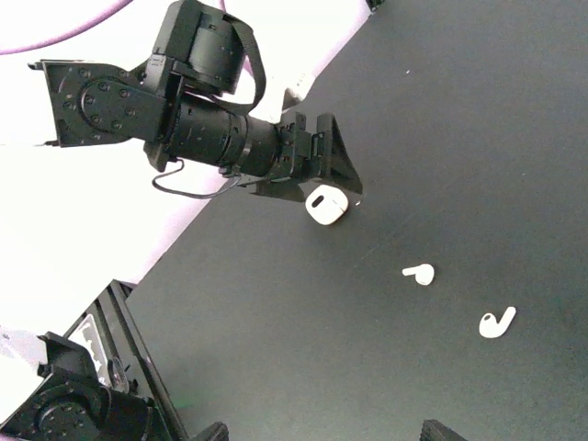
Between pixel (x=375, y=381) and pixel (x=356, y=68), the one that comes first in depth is pixel (x=375, y=381).
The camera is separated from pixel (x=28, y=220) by 60.1 centimeters.
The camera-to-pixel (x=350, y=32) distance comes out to 77.6 centimeters.
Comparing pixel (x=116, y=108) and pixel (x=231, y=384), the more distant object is pixel (x=231, y=384).
